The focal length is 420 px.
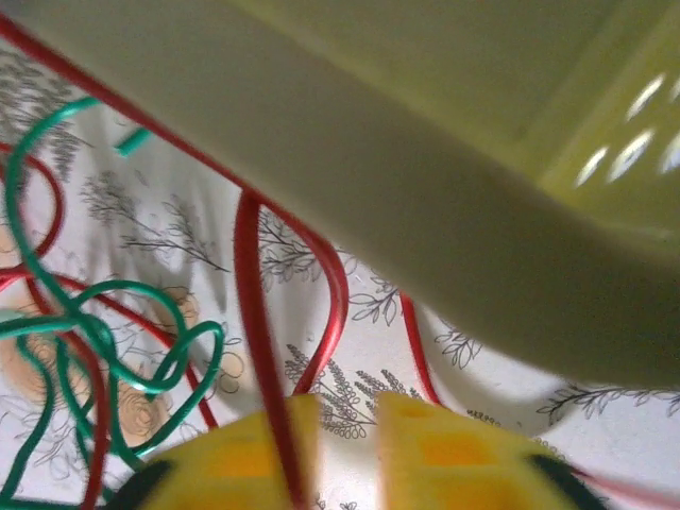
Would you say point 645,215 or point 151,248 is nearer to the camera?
point 645,215

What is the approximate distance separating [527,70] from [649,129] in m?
0.031

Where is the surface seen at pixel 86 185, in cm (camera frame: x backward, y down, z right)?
(-13.8, -2.3, -8.6)

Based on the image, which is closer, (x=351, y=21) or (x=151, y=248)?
(x=351, y=21)

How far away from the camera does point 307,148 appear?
0.109 meters

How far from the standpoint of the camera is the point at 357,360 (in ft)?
0.392

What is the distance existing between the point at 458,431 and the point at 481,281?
0.040 meters

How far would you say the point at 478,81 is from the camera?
4.02 inches

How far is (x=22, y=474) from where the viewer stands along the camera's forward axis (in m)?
0.154

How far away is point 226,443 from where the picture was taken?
70mm

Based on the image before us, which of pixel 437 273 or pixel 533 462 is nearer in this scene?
pixel 533 462

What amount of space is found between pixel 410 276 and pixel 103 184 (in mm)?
105

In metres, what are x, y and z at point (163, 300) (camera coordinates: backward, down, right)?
(-0.131, 0.014, -0.057)

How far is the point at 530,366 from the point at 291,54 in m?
0.105

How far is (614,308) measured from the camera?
0.095 m

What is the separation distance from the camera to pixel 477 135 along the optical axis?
0.103 m

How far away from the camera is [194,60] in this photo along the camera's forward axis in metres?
0.119
